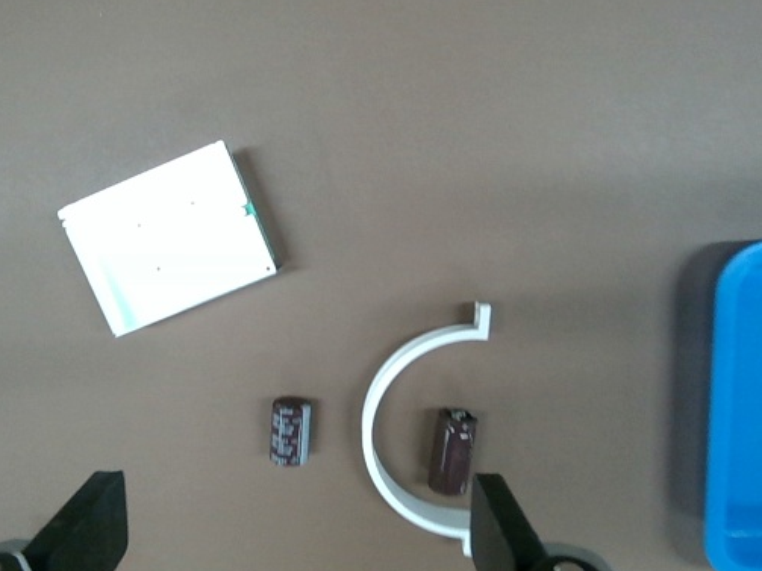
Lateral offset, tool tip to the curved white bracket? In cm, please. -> right by 9.5
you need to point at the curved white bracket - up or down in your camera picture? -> down
